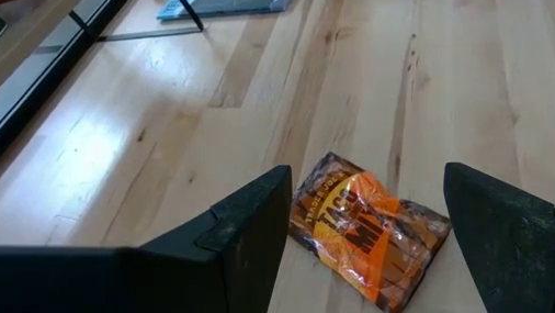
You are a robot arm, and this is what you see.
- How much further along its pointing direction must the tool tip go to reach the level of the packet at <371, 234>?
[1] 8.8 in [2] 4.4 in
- [2]
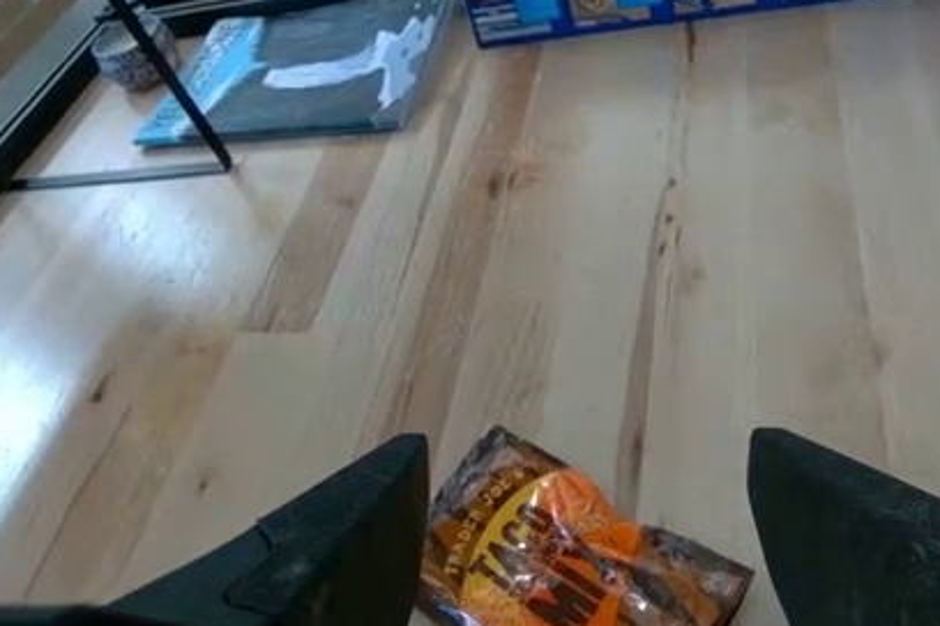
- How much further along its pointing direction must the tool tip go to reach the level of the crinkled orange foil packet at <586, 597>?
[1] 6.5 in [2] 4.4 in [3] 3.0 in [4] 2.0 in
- [2]
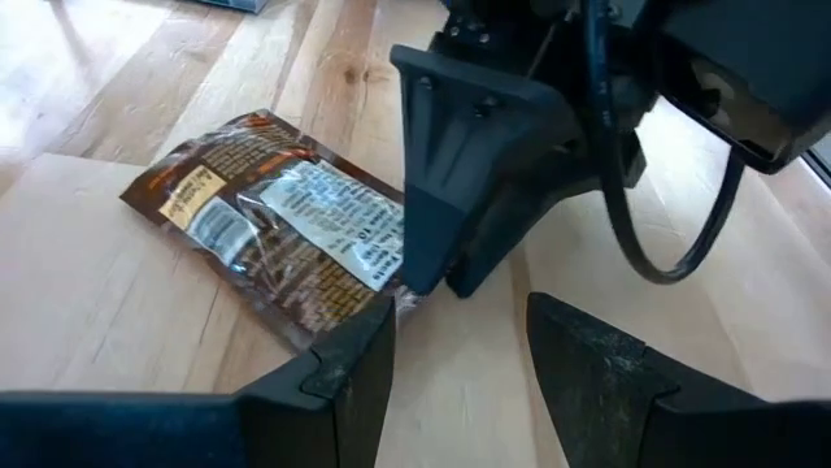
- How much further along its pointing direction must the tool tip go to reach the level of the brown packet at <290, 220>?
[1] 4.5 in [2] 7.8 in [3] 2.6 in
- [3]
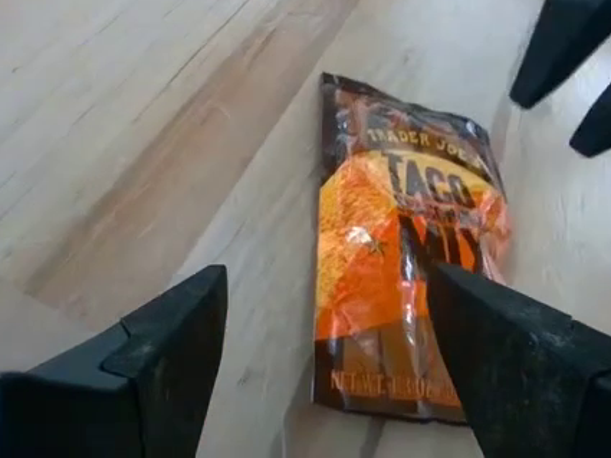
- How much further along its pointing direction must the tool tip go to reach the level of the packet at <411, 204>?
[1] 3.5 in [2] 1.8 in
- [2]
